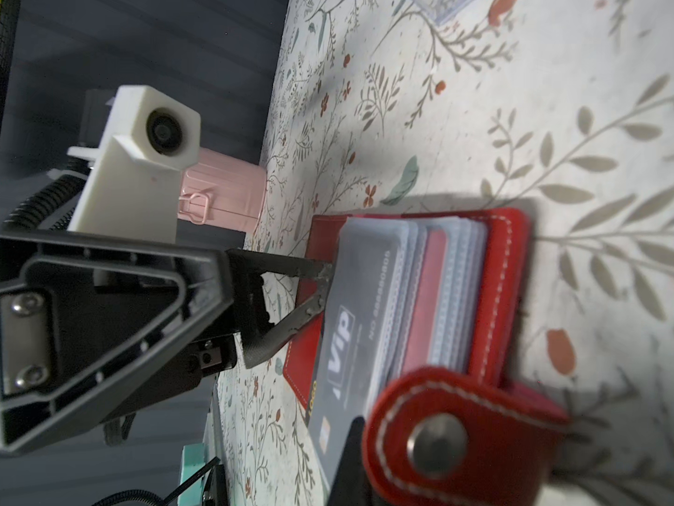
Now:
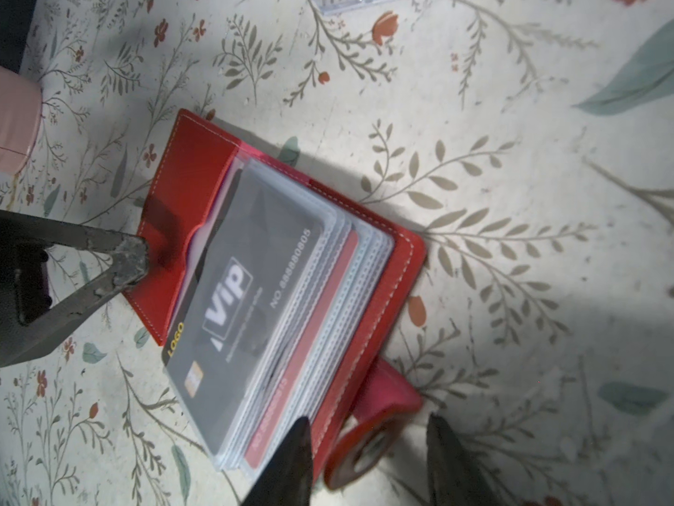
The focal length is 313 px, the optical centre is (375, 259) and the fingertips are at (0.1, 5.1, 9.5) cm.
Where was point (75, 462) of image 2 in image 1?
[267, 455]
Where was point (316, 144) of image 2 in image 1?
[434, 157]
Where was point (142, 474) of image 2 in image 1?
[301, 483]
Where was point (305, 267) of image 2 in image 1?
[390, 288]
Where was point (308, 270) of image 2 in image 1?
[393, 289]
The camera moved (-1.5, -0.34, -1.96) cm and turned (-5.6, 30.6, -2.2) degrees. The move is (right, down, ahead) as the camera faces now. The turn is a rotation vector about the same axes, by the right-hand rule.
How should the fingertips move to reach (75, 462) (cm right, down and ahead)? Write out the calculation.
Same point in image 1: (267, 455)
Lens distortion: small
Without the rotation = (267, 455) rotated by (5.6, -30.6, 2.2) degrees = (15, 480)
Parallax in x = 15 - 75 = -60 px
Pixels from centre = 15 - 375 = -360 px
Depth = (focal length * move right - pixels from centre * move ahead) / parallax = (313 * (-1.5) - (-360) * (-1.96)) / (-60) = (-469.5 - 705.6) / (-60) = -1175.1 / (-60) = 19.6 cm
Right of the camera ~ -18.8 cm
Down from the camera ~ 11.8 cm
Offset = (right, down, depth) - fingertips = (-18.8, 11.8, 19.6) - (0.1, 5.1, 9.5) = (-18.9, 6.7, 10.1) cm
Between the fingers? no
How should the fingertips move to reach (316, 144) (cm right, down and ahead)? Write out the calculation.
Same point in image 1: (434, 157)
Lens distortion: small
Without the rotation = (434, 157) rotated by (5.6, -30.6, 2.2) degrees = (265, 115)
Parallax in x = 265 - 316 = -51 px
Pixels from centre = 265 - 375 = -110 px
Depth = (focal length * move right - pixels from centre * move ahead) / parallax = (313 * (-1.5) - (-110) * (-1.96)) / (-51) = (-469.5 - 215.6) / (-51) = -685.1 / (-51) = 13.4 cm
Right of the camera ~ -2.5 cm
Down from the camera ~ -4.6 cm
Offset = (right, down, depth) - fingertips = (-2.5, -4.6, 13.4) - (0.1, 5.1, 9.5) = (-2.6, -9.7, 3.9) cm
Between the fingers? no
